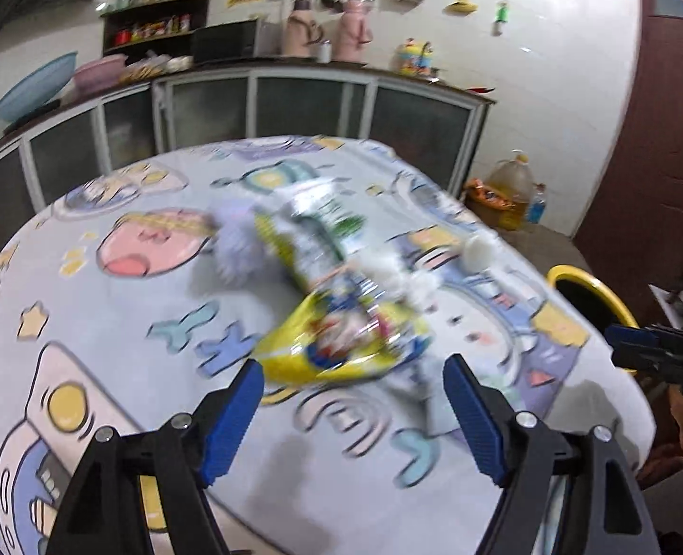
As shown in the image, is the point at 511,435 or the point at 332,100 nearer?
the point at 511,435

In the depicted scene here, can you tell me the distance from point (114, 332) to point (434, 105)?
52.22 inches

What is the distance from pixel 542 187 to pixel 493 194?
55.2 centimetres

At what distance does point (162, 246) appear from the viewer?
28.7 cm

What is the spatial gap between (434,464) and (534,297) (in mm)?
251

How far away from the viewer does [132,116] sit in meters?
1.159

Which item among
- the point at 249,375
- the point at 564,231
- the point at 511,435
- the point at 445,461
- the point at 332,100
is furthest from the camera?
the point at 564,231

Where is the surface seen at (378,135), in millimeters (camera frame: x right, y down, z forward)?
(163, -650, 1218)

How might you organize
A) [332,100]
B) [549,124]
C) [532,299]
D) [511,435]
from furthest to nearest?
1. [549,124]
2. [332,100]
3. [532,299]
4. [511,435]

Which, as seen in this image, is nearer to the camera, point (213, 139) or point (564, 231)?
point (213, 139)

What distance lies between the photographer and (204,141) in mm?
1389

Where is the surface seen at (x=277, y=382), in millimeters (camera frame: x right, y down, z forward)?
(-46, 73, 192)

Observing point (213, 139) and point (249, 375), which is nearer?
point (249, 375)

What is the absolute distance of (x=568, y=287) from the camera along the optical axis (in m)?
0.476

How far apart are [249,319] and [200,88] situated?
1.572 meters

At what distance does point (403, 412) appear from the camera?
0.189 metres

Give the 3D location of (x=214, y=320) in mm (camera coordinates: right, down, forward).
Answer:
(-107, 35, 228)

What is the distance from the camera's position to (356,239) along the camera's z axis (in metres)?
0.299

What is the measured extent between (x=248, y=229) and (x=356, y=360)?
0.142m

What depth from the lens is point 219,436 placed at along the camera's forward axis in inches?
2.73

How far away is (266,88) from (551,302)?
55.25 inches

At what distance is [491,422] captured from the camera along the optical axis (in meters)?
0.067

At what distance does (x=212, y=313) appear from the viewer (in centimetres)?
23.2
